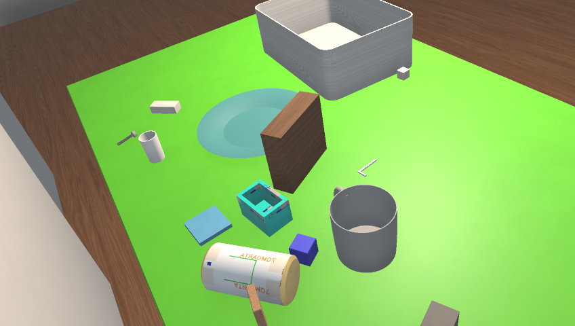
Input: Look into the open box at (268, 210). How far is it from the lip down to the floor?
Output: 3.9 centimetres
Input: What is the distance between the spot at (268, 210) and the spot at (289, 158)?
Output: 9.2 centimetres
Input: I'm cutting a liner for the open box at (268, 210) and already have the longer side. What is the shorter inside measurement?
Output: 3.7 centimetres
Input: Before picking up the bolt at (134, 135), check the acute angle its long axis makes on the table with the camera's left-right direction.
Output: 49°
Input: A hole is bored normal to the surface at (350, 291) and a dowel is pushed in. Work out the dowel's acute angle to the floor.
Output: 90°
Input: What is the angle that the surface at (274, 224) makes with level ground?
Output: 90°
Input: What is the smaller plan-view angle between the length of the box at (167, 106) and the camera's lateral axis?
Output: 15°
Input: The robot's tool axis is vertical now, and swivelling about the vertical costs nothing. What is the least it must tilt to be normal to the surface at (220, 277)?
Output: 56°
